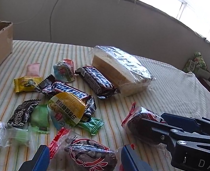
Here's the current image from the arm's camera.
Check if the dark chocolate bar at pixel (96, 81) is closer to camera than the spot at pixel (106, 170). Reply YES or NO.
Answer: NO
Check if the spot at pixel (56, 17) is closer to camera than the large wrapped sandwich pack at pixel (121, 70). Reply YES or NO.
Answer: NO
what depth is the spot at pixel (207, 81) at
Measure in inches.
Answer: Roughly 33.2in
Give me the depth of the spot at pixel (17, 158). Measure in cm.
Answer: Roughly 10.2cm
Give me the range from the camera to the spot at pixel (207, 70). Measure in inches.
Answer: Roughly 34.9in
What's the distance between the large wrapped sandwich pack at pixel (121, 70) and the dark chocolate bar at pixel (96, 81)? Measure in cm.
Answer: Roughly 4.5cm
